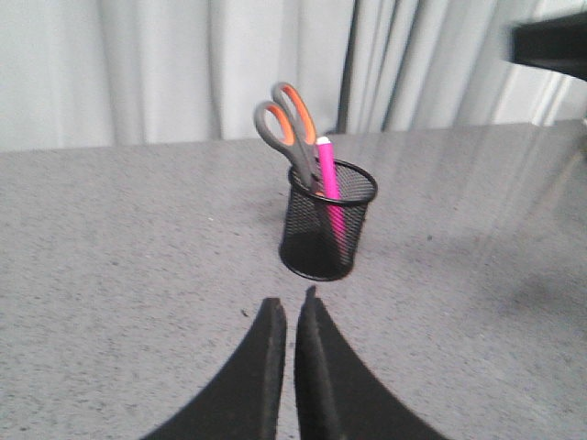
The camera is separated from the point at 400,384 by 0.364m.
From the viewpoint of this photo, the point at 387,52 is 0.774m away.
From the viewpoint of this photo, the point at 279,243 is 0.491m away.
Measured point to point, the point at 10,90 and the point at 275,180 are 0.329m apart.
